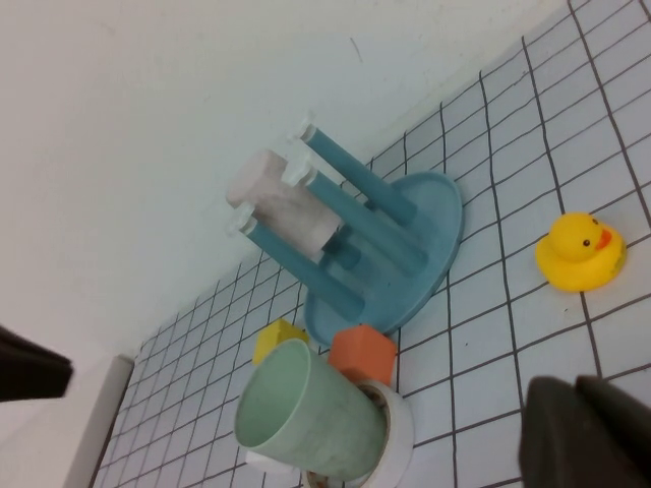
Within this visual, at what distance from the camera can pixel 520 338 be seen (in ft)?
1.174

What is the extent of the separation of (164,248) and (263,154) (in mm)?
290

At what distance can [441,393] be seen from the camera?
1.239ft

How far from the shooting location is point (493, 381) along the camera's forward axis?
0.355 metres

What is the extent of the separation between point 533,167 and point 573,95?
0.208ft

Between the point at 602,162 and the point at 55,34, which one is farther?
the point at 55,34

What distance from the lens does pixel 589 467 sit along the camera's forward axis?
8.3 centimetres

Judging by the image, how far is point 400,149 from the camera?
1.929 ft

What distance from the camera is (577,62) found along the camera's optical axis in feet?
1.515

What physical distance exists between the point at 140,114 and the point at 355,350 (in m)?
0.337

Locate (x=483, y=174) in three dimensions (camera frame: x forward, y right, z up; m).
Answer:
(0.471, 0.127, 0.059)

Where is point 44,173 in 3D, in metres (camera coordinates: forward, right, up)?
(0.643, -0.283, 0.081)

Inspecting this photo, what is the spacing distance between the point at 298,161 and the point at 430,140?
0.627 feet

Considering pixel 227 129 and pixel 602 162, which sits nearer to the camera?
pixel 602 162

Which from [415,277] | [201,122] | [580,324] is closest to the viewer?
[580,324]

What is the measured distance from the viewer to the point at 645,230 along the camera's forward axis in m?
0.337

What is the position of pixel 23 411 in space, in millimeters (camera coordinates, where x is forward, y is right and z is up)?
(953, -451, -247)

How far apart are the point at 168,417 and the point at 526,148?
1.432ft

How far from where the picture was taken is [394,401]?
15.13 inches

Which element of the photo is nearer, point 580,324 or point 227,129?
point 580,324

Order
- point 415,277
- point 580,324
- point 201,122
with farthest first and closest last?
point 201,122
point 415,277
point 580,324

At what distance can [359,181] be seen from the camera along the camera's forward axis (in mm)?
476

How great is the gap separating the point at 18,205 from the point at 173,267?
17.8 cm
